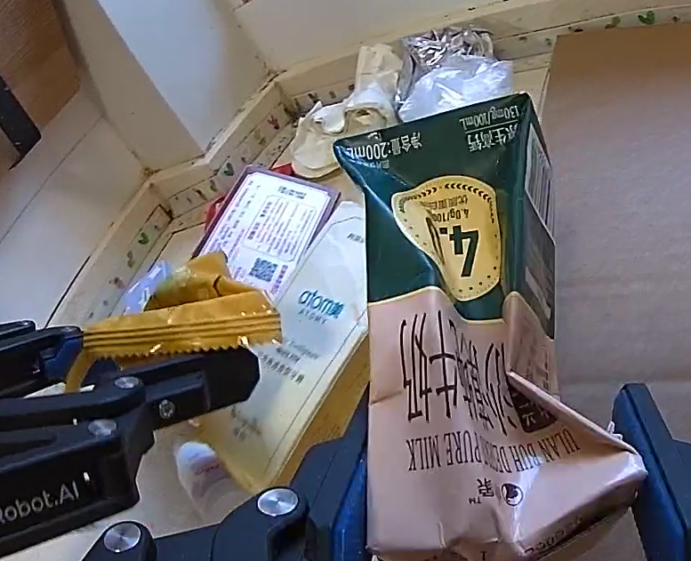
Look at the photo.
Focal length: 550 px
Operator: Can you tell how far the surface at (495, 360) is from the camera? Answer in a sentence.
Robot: The surface at (495, 360) sits 9.6 cm from the camera.
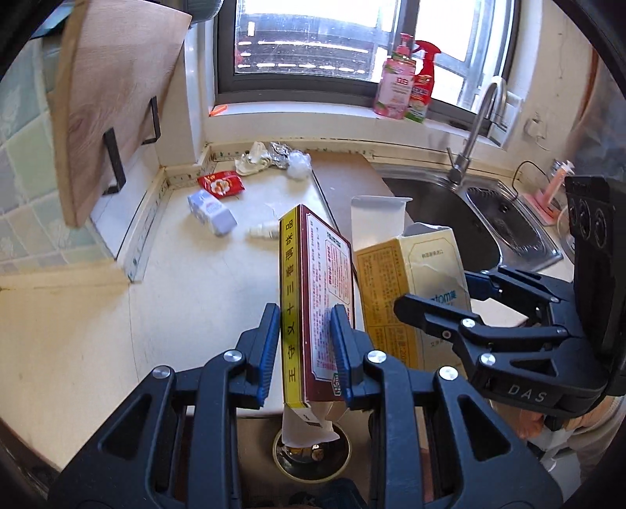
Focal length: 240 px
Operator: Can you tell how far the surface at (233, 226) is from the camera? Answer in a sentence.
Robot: The surface at (233, 226) sits 36.3 cm from the camera.
